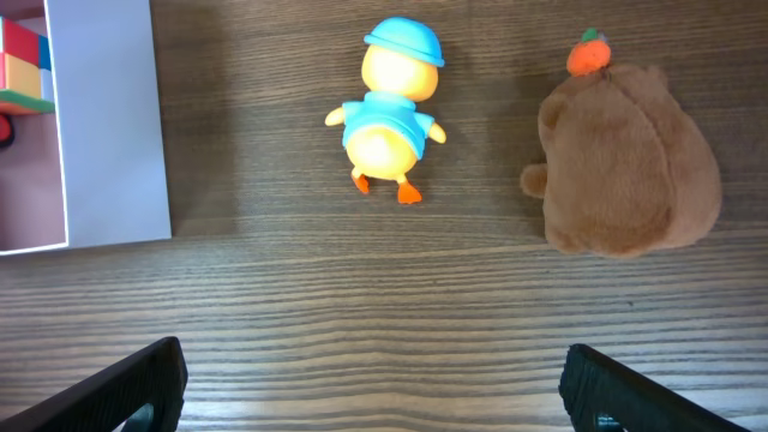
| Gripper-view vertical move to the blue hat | Up |
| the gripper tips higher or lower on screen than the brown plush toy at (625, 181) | Lower |
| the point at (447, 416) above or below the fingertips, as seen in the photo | Below |
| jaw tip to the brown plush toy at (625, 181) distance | 16 centimeters |
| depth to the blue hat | 24 centimeters |
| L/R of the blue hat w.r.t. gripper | Right |
